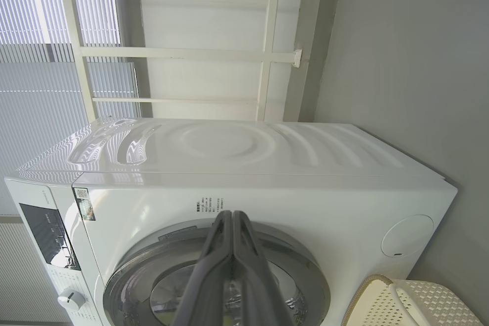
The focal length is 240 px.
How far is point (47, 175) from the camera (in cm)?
39.2
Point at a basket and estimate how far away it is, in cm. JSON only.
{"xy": [398, 322], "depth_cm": 51.4}
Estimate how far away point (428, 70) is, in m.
0.473
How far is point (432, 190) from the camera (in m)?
0.388
